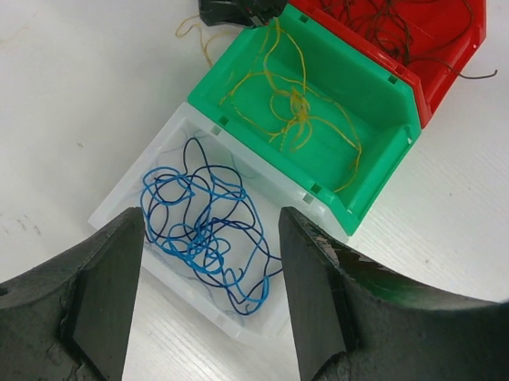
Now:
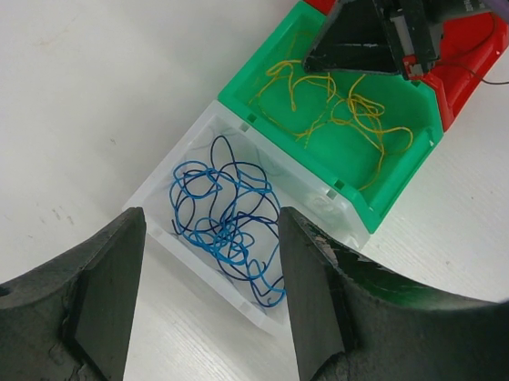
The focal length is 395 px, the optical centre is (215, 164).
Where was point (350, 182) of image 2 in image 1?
[326, 184]
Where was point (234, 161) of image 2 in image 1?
[207, 164]
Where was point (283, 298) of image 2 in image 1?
[261, 306]
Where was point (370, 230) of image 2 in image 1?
[348, 233]
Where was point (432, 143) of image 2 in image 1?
[411, 140]
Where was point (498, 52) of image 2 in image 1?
[475, 45]
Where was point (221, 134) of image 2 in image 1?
[193, 136]
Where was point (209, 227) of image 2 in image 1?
[184, 234]
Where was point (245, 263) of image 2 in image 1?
[221, 271]
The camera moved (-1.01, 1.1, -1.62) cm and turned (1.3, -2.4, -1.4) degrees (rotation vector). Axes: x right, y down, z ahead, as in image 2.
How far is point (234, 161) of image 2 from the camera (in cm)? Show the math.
In image 1: (207, 164)
Lens distortion: small
With the camera's turn undone = (207, 164) rotated by (-1.3, 2.4, 1.4) degrees = (223, 173)
Parallax in y = 173 − 161 = 12 px
Pixels from centre = 173 − 164 = 9 px
Depth = (focal length × move down − pixels from centre × move ahead) / parallax = (395 × 1.1 − 9 × (-1.62)) / 12 = (434.5 − (-14.58)) / 12 = 449.08 / 12 = 37.4 cm
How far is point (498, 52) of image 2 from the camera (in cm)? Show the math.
In image 1: (475, 45)
Lens distortion: small
With the camera's turn undone = (475, 45) rotated by (-1.3, 2.4, 1.4) degrees = (500, 58)
Parallax in y = 58 − 52 = 6 px, too small to triangulate
Depth ≈ 38.2 cm
